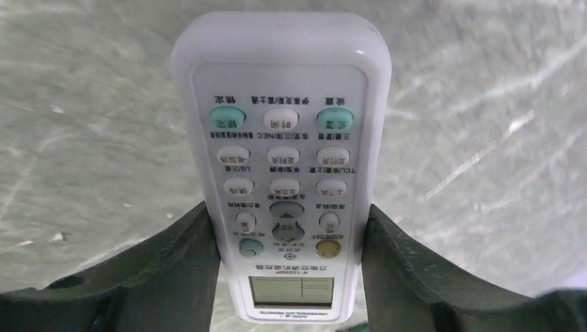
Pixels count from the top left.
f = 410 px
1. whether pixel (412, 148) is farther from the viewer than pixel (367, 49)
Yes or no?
yes
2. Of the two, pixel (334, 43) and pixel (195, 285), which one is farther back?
pixel (195, 285)
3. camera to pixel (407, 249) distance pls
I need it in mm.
96
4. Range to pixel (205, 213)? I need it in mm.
124
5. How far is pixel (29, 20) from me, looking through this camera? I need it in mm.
124
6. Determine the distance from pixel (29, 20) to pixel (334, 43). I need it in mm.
99
